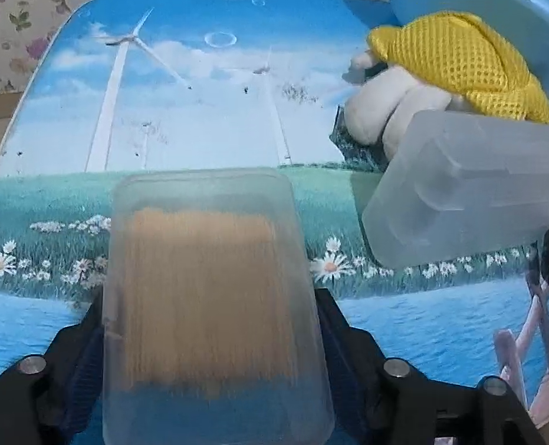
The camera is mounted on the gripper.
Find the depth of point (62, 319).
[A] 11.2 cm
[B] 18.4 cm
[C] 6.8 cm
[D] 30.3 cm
A
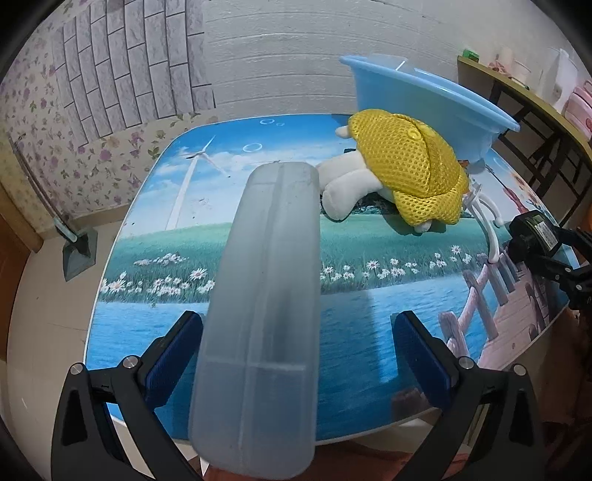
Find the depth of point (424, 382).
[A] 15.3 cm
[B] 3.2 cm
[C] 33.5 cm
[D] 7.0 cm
D
